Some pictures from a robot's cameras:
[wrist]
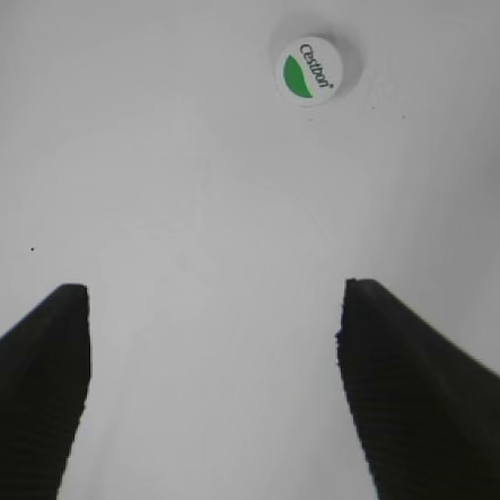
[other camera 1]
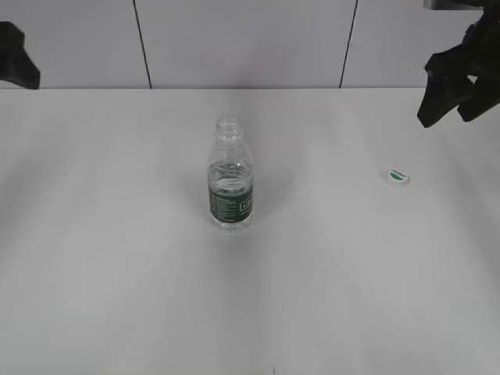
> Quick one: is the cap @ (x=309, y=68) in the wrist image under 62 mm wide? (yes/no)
Yes
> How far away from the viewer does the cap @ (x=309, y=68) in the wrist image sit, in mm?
243
